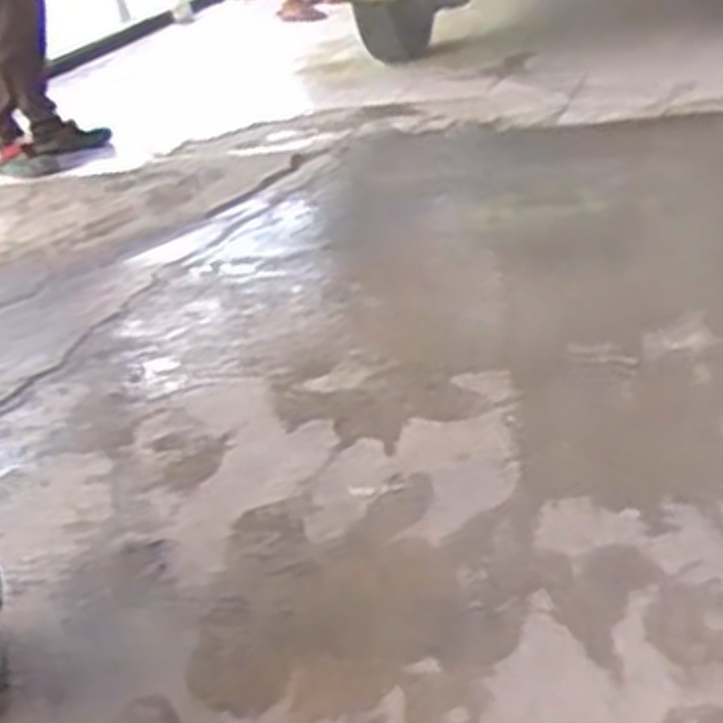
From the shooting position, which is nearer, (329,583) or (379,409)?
(329,583)

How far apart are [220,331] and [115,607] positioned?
0.731m

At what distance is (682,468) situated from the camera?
5.677 ft

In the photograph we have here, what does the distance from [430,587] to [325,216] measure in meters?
1.246

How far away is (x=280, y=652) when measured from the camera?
4.883 ft

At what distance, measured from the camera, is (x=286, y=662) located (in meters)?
1.476

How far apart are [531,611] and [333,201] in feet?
4.680

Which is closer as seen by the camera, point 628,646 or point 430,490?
point 628,646

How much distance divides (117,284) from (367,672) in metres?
1.252

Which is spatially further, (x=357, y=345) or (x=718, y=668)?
(x=357, y=345)

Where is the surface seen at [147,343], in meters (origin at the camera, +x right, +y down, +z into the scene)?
(-0.370, -0.032, 2.243)

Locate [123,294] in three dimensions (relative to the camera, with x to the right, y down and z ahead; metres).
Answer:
(-0.451, -0.128, 2.447)

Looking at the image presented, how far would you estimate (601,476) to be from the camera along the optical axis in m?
1.741

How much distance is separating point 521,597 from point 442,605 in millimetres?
92

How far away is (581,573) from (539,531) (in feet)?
0.322

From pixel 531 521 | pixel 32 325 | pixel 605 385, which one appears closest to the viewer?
pixel 531 521

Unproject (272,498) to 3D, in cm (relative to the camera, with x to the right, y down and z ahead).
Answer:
(-12.0, 18.1, 176.1)

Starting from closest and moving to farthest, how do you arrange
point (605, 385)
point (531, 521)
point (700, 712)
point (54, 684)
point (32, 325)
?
point (700, 712) < point (54, 684) < point (531, 521) < point (605, 385) < point (32, 325)

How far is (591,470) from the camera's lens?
175.7 cm

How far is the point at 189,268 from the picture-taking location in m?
2.516

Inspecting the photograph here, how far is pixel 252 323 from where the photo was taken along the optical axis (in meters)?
2.263

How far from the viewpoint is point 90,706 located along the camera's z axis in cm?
146.1

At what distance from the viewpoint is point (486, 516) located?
5.530 feet
